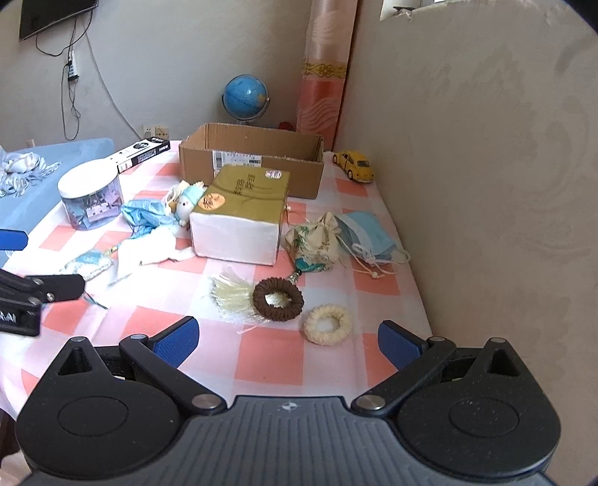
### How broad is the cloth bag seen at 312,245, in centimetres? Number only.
5.7

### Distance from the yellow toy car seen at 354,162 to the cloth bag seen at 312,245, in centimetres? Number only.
27.6

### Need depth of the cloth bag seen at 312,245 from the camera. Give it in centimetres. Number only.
30.7

